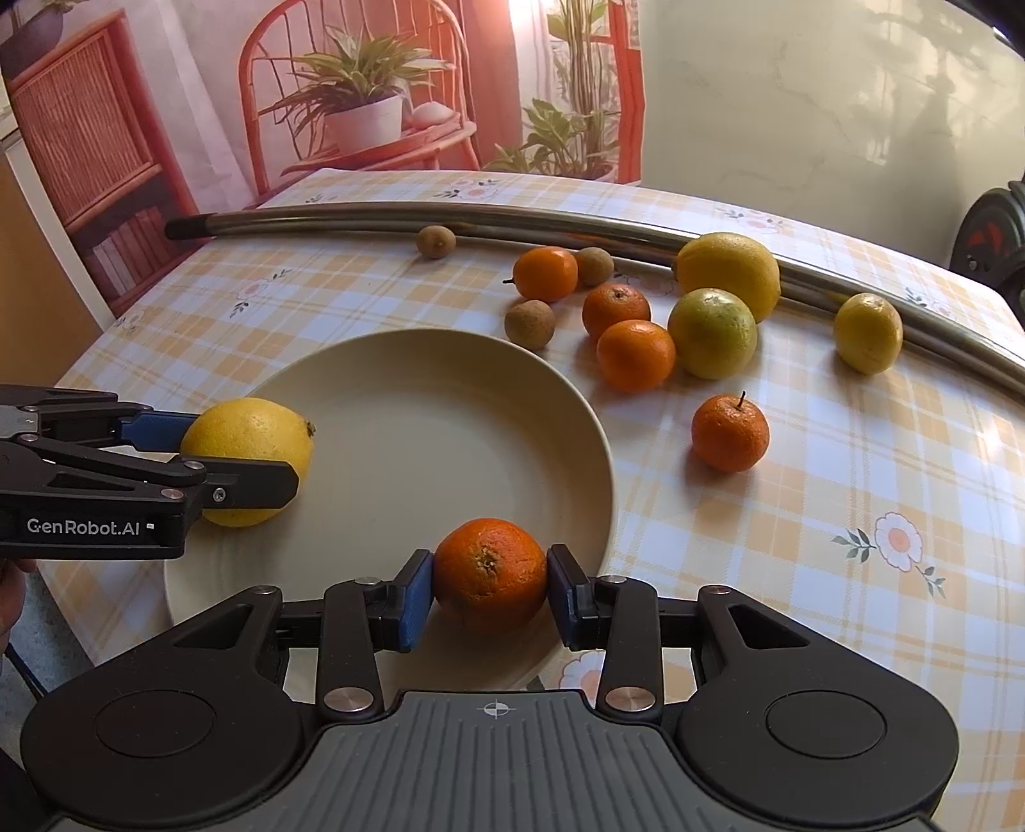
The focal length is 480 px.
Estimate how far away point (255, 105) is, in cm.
53.3
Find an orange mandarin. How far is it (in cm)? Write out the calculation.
Location: (491, 570)
Edge pixels: (490, 518), (490, 630)
Size in pixels = 630 - 518 = 112 px
Physical size ≈ 3.2 cm
Distance = focal length · physical size / size in pixels = 480 · 3.2 / 112 = 13.7 cm
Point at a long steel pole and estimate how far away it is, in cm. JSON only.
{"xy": [513, 221], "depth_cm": 32.7}
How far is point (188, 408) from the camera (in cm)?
27.9
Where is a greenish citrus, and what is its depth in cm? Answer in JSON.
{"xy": [712, 333], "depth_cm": 20.9}
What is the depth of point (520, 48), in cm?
69.1
